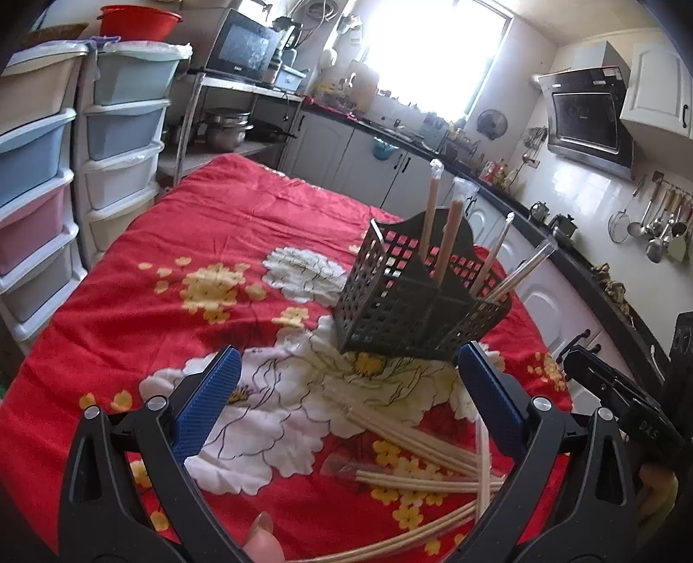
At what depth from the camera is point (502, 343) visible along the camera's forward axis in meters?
0.391

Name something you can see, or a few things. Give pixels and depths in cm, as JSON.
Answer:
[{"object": "red flowered cloth", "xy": [243, 225], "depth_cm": 37.2}, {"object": "dark green slotted utensil basket", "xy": [415, 298], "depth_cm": 23.7}]

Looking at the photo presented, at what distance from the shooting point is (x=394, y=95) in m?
1.995

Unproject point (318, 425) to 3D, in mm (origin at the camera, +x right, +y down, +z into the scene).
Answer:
(-22, 122, 193)

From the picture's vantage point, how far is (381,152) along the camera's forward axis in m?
1.688

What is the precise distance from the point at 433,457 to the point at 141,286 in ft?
1.090

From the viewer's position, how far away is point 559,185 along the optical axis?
4.249ft

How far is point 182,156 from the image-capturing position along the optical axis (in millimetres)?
743

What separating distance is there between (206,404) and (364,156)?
193.0cm

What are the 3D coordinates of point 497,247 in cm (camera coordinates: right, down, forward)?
(19.3, -3.7, 30.2)

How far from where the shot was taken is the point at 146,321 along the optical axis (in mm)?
193

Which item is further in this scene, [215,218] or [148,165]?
[148,165]

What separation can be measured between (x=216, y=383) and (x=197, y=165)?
1.066m

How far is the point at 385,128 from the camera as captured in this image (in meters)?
1.914

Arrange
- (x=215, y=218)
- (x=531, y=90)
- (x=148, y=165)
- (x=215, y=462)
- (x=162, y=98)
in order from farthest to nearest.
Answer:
1. (x=531, y=90)
2. (x=148, y=165)
3. (x=162, y=98)
4. (x=215, y=218)
5. (x=215, y=462)

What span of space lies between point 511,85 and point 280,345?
284.1cm

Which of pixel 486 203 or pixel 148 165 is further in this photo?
pixel 486 203

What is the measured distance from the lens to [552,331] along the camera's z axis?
1.881ft
